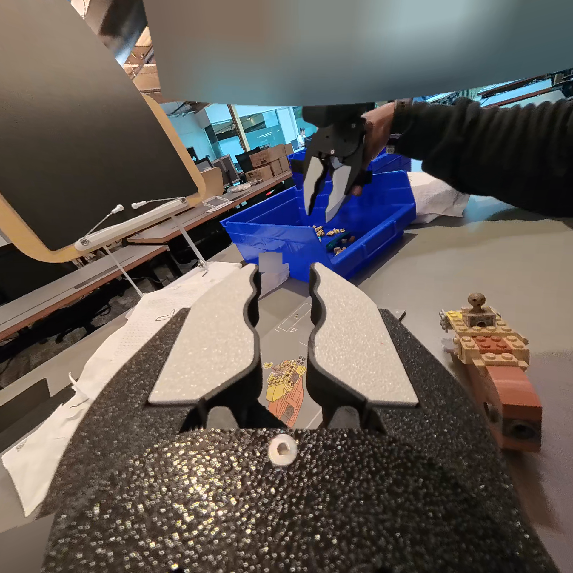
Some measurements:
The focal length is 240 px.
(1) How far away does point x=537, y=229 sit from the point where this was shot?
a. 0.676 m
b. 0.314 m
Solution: b.
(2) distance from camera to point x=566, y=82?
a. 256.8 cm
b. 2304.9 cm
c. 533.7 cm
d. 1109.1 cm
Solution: a.
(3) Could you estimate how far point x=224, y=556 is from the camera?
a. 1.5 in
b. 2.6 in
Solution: a.
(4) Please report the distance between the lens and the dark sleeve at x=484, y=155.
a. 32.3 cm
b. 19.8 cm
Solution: a.
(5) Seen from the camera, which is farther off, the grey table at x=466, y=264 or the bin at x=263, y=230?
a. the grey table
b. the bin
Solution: b.
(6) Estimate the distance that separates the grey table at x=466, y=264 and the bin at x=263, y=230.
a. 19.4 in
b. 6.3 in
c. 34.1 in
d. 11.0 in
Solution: d.
